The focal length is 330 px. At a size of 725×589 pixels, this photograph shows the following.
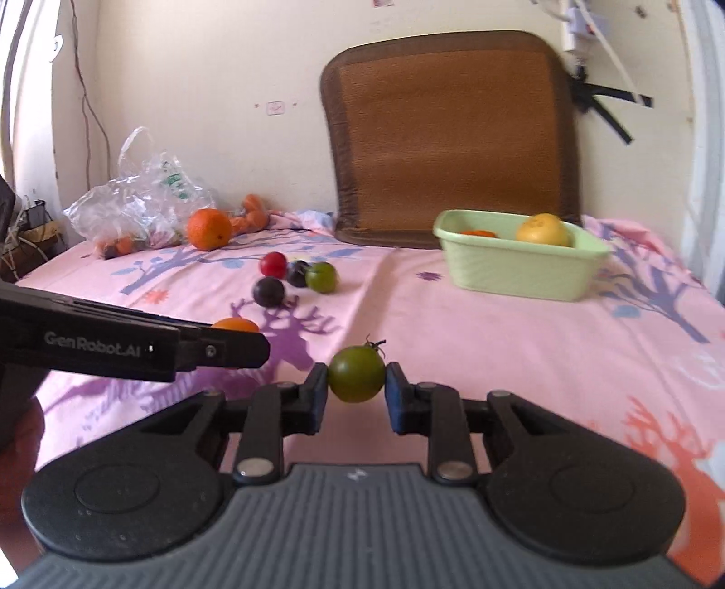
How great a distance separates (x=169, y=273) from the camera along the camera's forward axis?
36.9cm

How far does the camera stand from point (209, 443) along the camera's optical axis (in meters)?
0.070

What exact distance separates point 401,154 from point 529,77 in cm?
23.6

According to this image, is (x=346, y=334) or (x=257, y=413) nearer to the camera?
(x=257, y=413)

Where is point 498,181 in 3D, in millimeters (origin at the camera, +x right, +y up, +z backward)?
(212, 159, -446)

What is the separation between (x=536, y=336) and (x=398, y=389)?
0.166 m

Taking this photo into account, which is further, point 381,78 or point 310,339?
point 381,78

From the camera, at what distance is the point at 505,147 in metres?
0.423

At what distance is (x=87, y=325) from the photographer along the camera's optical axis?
0.256ft

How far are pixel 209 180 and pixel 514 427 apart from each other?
0.685 meters

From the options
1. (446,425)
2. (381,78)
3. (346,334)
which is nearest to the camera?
(446,425)

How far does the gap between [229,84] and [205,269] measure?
1.281 feet

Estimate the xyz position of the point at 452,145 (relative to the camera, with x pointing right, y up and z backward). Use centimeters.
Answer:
(14.4, 21.1, -44.9)

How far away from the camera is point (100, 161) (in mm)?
667

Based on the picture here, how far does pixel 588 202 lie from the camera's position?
0.430m

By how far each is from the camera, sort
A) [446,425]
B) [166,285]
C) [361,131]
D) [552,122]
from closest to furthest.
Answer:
[446,425], [166,285], [552,122], [361,131]

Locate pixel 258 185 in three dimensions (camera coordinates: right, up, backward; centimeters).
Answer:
(-17.5, 19.2, -58.9)

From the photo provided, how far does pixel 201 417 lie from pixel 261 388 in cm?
2.3

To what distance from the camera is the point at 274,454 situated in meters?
0.061

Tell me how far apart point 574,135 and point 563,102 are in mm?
52

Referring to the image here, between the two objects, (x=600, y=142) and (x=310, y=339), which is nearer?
(x=310, y=339)

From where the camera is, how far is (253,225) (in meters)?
0.557

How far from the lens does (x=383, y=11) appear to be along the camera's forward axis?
0.398 metres
